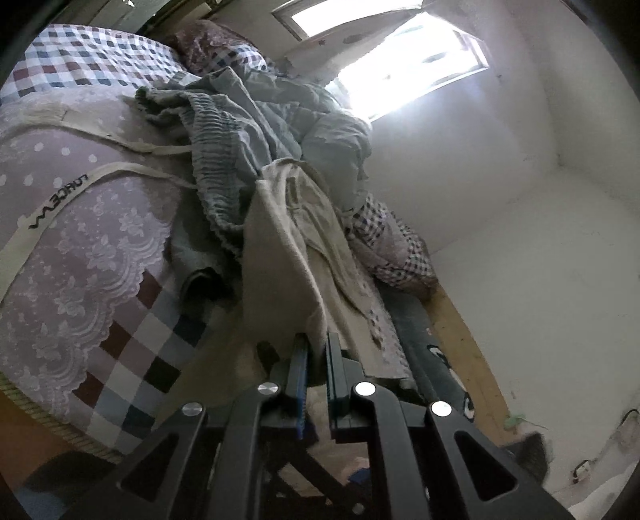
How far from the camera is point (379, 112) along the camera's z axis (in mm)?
1243

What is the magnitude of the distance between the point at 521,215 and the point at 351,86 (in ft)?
5.554

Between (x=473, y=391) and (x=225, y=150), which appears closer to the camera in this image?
(x=225, y=150)

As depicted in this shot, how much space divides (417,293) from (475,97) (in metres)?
1.483

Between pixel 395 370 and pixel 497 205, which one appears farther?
pixel 497 205

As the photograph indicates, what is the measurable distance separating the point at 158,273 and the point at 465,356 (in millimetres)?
1496

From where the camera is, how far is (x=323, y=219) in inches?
20.56

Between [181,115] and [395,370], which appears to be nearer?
[181,115]

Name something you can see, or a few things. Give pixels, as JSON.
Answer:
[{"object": "bed", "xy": [81, 224]}]

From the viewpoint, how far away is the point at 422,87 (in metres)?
1.162

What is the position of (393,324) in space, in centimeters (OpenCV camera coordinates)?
(41.9, 25.5, 127.4)

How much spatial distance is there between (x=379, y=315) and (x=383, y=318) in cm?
9.2

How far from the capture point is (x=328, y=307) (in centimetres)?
43.9

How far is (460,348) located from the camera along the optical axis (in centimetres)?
124.3

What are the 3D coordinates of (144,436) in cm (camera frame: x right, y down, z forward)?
(-13.9, 12.9, 13.2)

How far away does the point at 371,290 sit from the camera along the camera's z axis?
1161 mm

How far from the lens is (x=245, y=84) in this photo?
0.606 metres

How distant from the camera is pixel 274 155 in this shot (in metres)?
0.433
